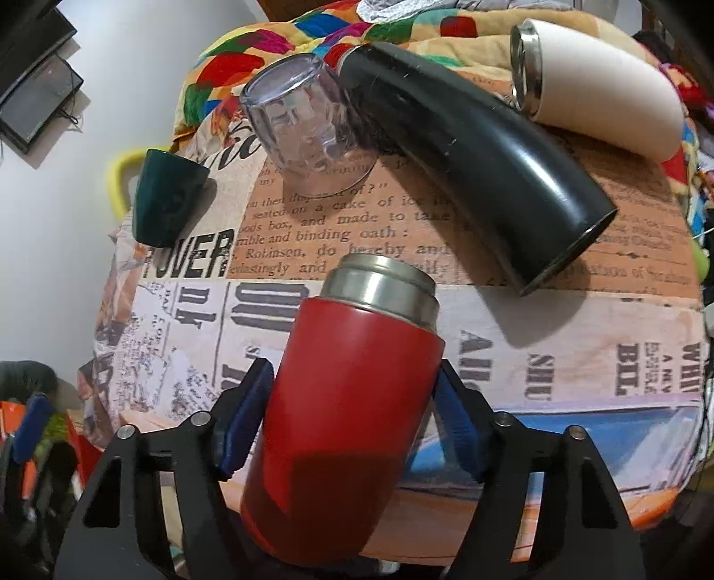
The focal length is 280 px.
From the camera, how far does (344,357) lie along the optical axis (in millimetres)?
86

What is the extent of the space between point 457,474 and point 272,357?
0.403 ft

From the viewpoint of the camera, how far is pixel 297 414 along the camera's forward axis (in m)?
0.086

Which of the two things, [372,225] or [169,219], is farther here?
[169,219]

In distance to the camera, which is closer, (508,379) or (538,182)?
(538,182)

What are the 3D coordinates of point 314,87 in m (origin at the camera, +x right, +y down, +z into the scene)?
(-0.018, -0.112, 0.118)

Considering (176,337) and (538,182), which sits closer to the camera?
(538,182)

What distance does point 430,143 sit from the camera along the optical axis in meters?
0.115

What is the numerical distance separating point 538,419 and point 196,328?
0.232 m

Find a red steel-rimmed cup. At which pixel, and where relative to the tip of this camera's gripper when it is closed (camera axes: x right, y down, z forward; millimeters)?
(352,420), offset (0, 4, -47)

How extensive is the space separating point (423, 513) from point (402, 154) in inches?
8.65

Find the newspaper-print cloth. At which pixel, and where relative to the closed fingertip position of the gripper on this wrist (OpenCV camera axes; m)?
(557, 357), offset (0.103, -0.006, -0.023)

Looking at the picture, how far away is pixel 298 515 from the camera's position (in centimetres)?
7.5

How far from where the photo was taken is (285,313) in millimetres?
165

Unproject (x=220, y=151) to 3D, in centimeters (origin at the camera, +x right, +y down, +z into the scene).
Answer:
(-15.0, -16.9, 26.6)

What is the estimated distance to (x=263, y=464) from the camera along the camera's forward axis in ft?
0.287

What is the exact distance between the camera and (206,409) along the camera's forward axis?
0.165 m

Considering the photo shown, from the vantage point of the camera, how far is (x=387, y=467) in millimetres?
85

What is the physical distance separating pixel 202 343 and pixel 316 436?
14.1cm
